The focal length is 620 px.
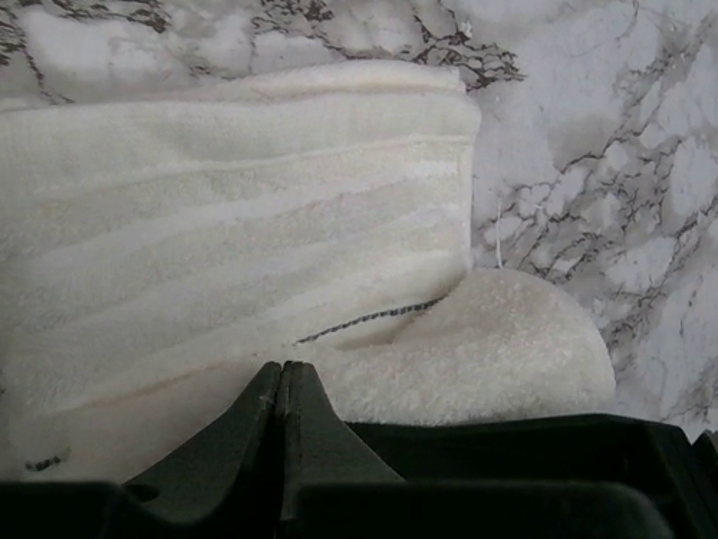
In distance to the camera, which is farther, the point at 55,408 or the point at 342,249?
the point at 342,249

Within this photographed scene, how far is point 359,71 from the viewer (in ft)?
0.56

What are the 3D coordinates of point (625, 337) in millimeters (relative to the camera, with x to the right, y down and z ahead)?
(134, 34, 324)

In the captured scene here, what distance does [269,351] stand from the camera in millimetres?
158

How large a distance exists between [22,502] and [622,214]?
1.056ft

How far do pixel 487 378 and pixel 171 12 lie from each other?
0.12 meters

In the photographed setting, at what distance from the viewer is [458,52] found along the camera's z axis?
0.23 meters

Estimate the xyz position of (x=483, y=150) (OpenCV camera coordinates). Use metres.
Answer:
(0.046, -0.044, 0.239)

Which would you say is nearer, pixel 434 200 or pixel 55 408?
pixel 55 408

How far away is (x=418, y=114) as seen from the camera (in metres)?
0.18

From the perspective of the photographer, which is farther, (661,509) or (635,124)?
(635,124)

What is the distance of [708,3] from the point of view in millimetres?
372

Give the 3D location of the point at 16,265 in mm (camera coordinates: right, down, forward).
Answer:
(-70, -1, 121)

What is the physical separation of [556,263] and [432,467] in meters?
0.15

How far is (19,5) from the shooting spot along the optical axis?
0.428 feet

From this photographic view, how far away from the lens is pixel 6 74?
0.13 m

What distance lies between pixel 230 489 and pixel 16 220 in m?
0.08

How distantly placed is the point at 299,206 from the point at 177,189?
0.03 meters

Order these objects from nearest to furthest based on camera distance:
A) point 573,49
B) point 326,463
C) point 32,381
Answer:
point 326,463 → point 32,381 → point 573,49

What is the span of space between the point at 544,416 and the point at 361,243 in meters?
0.07

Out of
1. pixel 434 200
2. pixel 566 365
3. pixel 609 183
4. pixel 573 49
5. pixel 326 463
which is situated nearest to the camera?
pixel 326 463

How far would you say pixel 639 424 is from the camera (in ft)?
0.51

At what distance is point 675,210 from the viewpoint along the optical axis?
0.36 metres
